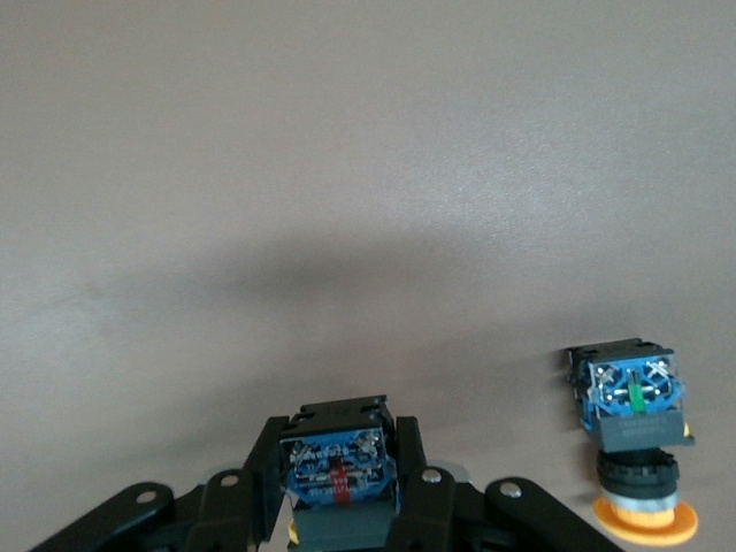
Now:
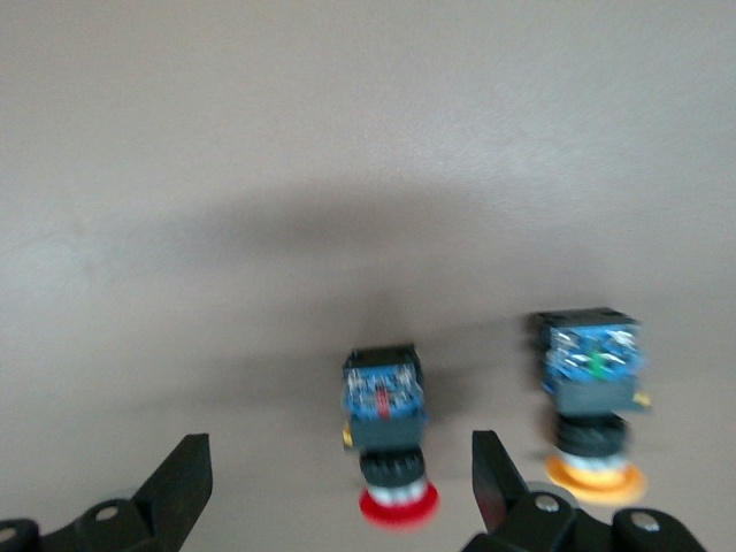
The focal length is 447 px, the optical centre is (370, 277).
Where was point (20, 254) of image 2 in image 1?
[34, 321]
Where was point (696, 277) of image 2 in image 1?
[721, 302]
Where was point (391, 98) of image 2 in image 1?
[406, 147]
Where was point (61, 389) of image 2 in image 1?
[74, 461]
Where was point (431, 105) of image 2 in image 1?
[446, 151]
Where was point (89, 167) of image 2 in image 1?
[106, 230]
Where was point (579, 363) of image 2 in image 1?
[618, 398]
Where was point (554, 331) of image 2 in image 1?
[588, 366]
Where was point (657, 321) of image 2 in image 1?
[687, 349]
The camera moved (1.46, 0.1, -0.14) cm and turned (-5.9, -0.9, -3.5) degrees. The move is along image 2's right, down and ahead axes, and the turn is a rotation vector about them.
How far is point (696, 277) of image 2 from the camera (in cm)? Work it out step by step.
In image 1: (721, 302)
Lens distortion: small
Corrected for the turn = (721, 302) rotated by (5.9, 0.9, 3.5) degrees = (731, 278)
Parallax in x = 731 − 696 = 35 px
Pixels from centre = 731 − 370 = 361 px
Depth = (focal length × move right − pixels from centre × move ahead) ÷ parallax = (447 × 1.46 − 361 × (-0.14)) ÷ 35 = (652.62 − (-50.54)) ÷ 35 = 703.16 ÷ 35 = 20.1 cm
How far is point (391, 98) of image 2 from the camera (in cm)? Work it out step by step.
In image 1: (406, 147)
Lens distortion: small
Corrected for the turn = (406, 147) rotated by (5.9, 0.9, 3.5) degrees = (424, 98)
Parallax in x = 424 − 391 = 33 px
Pixels from centre = 424 − 370 = 54 px
Depth = (focal length × move right − pixels from centre × move ahead) ÷ parallax = (447 × 1.46 − 54 × (-0.14)) ÷ 33 = (652.62 − (-7.56)) ÷ 33 = 660.18 ÷ 33 = 20.0 cm
